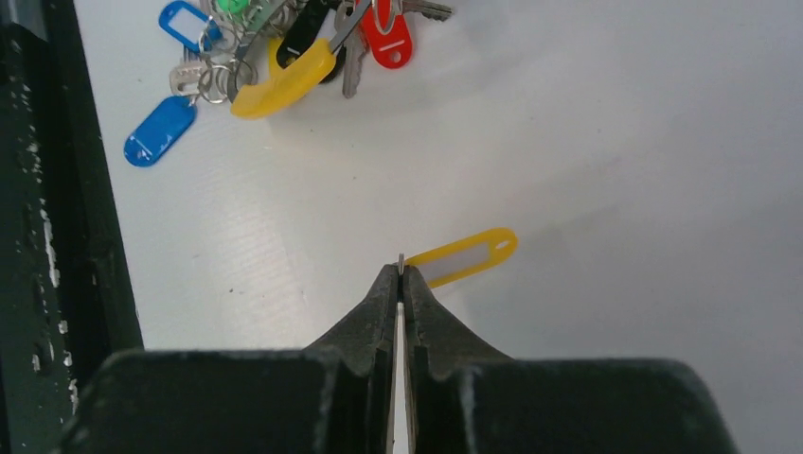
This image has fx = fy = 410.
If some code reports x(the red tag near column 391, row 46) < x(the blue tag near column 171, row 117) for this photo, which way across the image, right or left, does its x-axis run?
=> Left
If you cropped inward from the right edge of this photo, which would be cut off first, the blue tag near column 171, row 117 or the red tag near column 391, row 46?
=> The red tag
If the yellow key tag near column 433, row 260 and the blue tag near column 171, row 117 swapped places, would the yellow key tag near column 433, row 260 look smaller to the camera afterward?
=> Yes
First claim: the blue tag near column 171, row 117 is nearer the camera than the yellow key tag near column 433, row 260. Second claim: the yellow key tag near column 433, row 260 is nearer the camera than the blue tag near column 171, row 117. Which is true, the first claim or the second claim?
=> The second claim
